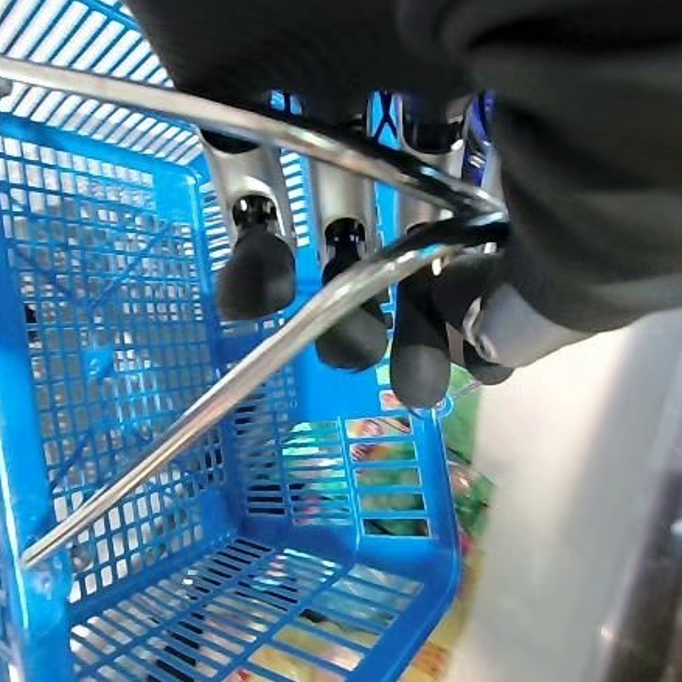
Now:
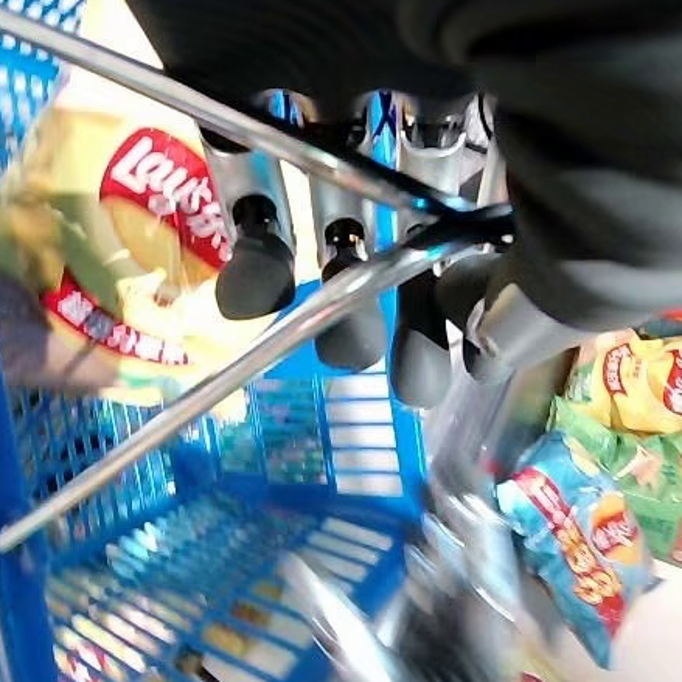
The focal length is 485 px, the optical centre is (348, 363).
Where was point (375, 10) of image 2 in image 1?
on the gripper
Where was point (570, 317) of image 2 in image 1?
on the gripper
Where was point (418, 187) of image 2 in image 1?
on the gripper
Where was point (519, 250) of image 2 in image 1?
on the gripper
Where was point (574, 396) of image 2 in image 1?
out of view
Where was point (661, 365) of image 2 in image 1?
out of view
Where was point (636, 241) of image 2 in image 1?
on the gripper
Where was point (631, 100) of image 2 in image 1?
on the gripper
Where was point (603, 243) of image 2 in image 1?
on the gripper
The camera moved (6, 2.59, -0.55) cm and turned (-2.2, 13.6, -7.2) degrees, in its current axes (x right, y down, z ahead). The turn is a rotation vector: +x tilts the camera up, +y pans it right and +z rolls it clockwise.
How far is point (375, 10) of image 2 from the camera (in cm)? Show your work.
In image 1: it moves with the camera, so can't triangulate
Depth ~ 6.0 cm
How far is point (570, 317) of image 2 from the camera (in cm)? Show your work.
In image 1: it moves with the camera, so can't triangulate
Depth ~ 8.1 cm
